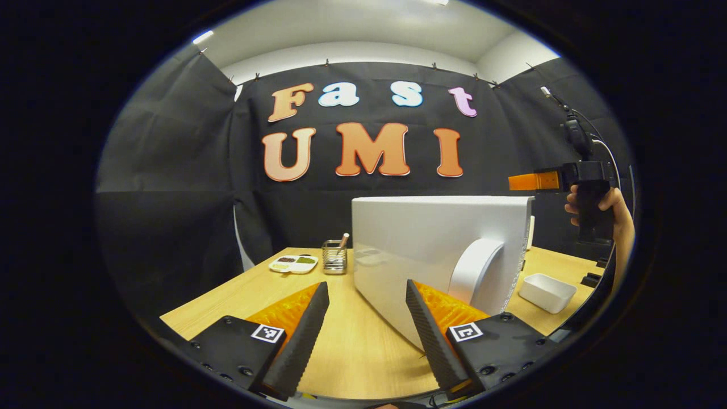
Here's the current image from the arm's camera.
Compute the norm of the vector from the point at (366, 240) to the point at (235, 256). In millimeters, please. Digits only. 947
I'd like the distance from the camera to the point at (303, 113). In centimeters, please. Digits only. 84.6
